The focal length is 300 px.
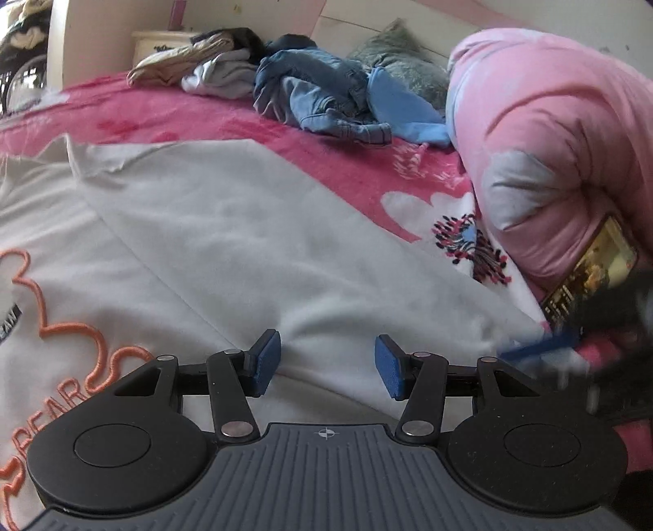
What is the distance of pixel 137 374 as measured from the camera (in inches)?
2.98

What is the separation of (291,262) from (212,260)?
49 millimetres

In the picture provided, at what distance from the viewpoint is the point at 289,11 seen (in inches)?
40.56

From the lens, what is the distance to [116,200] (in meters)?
0.197

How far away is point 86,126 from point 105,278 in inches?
12.71

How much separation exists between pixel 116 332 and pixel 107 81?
63.2 cm

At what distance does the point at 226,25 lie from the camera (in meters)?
1.131

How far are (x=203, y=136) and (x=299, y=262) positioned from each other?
0.832 ft

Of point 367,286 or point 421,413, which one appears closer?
point 421,413

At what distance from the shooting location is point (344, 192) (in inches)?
12.14

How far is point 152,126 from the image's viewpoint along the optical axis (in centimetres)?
32.8

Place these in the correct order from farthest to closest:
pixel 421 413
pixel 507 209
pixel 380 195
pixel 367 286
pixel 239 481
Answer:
pixel 380 195, pixel 507 209, pixel 367 286, pixel 421 413, pixel 239 481

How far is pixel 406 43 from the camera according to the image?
2.740 ft

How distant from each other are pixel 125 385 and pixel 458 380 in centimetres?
10.2

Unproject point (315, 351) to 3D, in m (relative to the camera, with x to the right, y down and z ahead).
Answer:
(-0.007, 0.040, 0.146)

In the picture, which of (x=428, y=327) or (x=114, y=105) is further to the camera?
(x=114, y=105)

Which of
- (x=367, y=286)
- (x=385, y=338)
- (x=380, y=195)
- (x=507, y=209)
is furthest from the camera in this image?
(x=380, y=195)

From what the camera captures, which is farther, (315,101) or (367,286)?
(315,101)

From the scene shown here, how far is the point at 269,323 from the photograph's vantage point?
15.3 centimetres

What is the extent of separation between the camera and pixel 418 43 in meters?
0.867

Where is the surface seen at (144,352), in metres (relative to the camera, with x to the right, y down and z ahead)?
(-0.091, 0.041, 0.126)

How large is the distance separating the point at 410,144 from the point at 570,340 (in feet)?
1.518

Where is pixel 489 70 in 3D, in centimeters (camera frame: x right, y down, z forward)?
(22.3, -27.8, 31.7)
